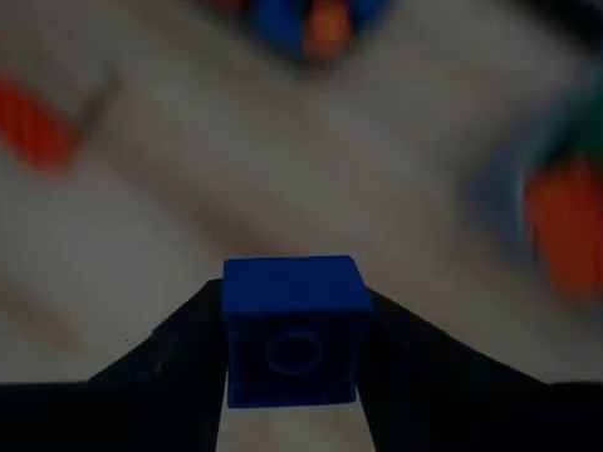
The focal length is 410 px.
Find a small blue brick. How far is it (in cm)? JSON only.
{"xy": [294, 301], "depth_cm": 8.1}
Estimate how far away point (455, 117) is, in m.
0.294
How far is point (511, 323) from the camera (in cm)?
29.6
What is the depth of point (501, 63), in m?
0.293
